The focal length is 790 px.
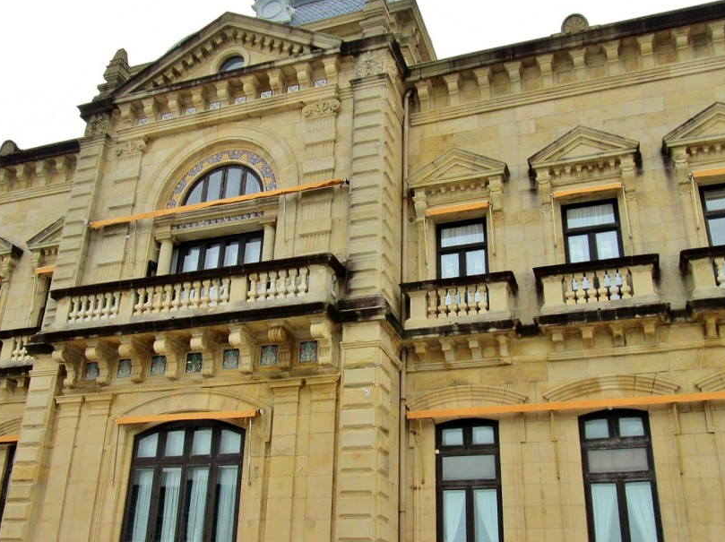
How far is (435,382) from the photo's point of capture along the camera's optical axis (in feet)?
55.6

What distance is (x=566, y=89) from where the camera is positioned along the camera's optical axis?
765 inches

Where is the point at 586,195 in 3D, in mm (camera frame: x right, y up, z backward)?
(5076, 1703, -18127)

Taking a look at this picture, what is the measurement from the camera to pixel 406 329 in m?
17.1

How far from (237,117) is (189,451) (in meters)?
8.75

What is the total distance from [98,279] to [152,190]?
8.99ft

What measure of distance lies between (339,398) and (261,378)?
1858 millimetres

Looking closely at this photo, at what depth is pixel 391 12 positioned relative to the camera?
21.6 m

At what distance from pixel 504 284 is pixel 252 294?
17.6 ft

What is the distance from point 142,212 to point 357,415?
28.2ft

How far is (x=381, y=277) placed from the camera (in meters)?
16.9

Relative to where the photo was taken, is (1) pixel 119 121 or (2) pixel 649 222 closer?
(2) pixel 649 222

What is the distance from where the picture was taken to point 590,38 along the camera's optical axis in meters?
19.1

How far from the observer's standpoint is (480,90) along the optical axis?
20058 mm

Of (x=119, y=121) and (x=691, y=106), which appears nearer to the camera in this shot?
(x=691, y=106)

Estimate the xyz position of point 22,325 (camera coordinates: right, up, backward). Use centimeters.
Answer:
(-952, -153, -2198)

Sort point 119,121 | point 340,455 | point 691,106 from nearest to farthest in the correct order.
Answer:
point 340,455 → point 691,106 → point 119,121

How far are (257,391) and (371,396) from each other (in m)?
2.68

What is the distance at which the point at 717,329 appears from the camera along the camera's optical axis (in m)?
15.6

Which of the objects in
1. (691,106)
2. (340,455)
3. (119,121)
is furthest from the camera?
(119,121)

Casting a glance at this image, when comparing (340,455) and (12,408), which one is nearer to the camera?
(340,455)

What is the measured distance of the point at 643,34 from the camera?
1891cm

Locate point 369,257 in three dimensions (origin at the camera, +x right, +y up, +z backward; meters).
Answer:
(0.15, 0.29, -17.18)
